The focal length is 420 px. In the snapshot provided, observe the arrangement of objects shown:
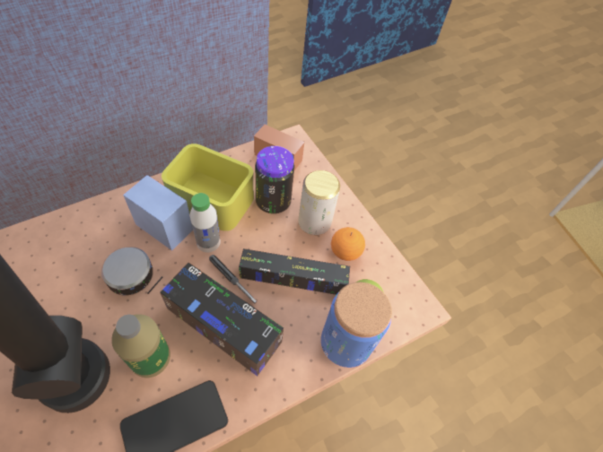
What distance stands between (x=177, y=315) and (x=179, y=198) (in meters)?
0.204

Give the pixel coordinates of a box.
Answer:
[159, 212]

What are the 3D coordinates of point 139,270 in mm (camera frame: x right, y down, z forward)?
(-283, 78, 722)

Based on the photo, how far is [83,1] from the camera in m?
0.731

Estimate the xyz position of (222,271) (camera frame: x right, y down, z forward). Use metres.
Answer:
(-0.142, 0.082, 0.760)

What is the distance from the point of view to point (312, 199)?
0.743 meters

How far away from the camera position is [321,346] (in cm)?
70.6

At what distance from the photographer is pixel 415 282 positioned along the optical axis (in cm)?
79.6

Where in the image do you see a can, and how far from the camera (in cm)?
[126,271], 71.9 cm

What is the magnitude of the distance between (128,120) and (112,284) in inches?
17.54

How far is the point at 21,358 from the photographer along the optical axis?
46.9 centimetres

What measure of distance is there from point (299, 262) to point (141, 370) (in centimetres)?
30.9

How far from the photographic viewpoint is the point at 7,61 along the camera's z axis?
0.735 metres

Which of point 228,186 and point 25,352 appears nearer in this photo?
point 25,352

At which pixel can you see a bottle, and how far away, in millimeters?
(205,223), 717 millimeters

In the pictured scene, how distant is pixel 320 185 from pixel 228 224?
0.196 m

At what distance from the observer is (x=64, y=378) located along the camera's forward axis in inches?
20.60

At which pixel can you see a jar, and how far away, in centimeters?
(274, 179), 76.5 centimeters

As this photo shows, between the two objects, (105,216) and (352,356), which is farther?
(105,216)

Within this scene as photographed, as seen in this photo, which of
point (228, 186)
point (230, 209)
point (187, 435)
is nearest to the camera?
point (187, 435)

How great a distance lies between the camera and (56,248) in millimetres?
770
